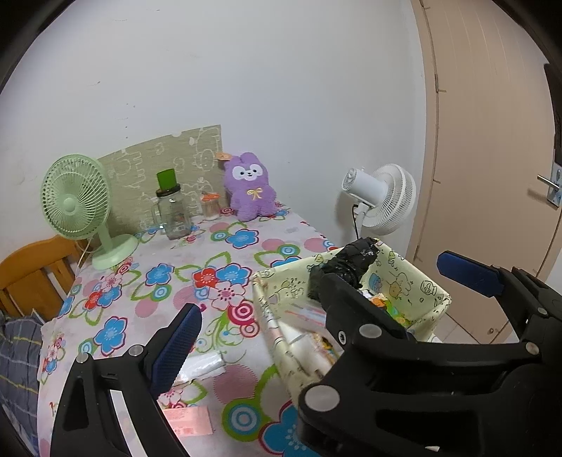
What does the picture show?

A black gripper reaches over a table with a floral cloth, holding a fabric bin, two fans, a purple plush toy and jars, beside a white wall and a door.

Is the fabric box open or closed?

The fabric box is open at the top.

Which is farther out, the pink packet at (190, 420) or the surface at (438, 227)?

the surface at (438, 227)

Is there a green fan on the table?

Yes, at the left.

